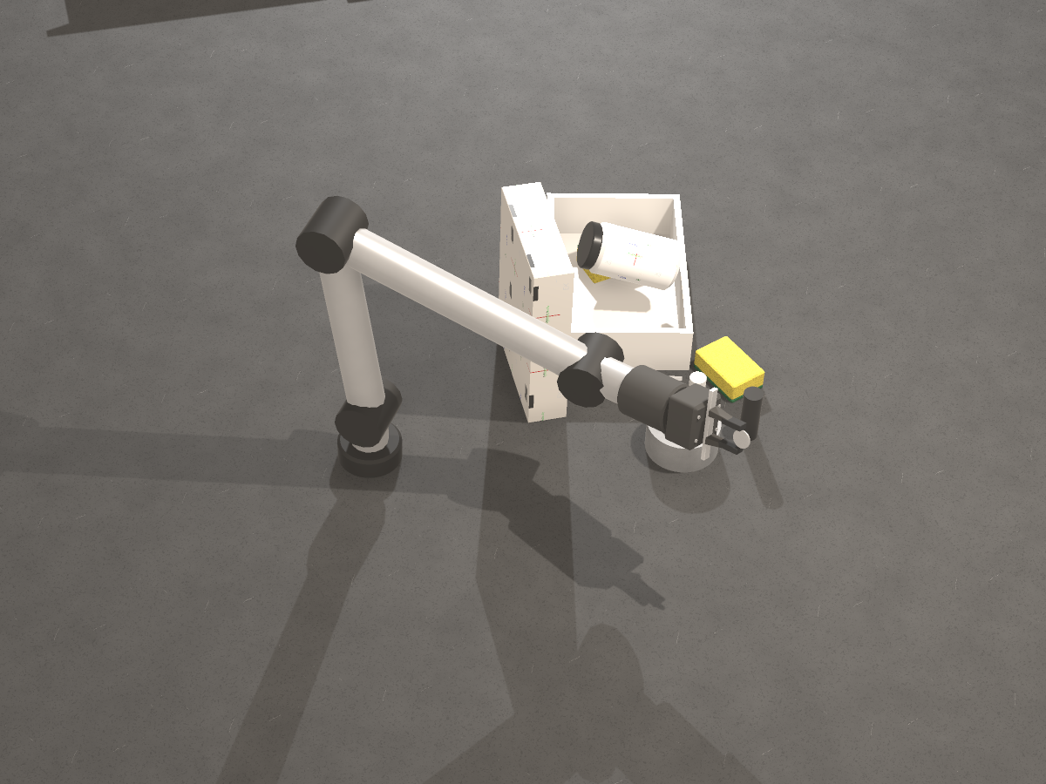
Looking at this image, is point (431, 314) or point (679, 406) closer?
point (679, 406)

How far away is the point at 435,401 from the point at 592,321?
27.9cm

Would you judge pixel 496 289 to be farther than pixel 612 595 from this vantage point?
Yes

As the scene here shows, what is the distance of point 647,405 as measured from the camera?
2798 millimetres

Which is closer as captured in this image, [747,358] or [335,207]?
[335,207]

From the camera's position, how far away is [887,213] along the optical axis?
3431mm

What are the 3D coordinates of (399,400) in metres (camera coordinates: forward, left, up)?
(2.993, 0.167, -0.011)

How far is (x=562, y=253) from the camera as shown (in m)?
2.936

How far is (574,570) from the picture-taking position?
2916 millimetres

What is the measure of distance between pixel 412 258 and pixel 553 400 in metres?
0.384

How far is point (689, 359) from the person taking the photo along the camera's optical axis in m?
3.165

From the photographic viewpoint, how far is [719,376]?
3.133 meters

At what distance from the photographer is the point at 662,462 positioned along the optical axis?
3.041 meters

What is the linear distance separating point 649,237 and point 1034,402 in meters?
0.597

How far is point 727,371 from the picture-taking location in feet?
10.281

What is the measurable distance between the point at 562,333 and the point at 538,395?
0.213 meters

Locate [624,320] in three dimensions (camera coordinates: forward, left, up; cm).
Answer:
(324.6, -14.9, 10.6)
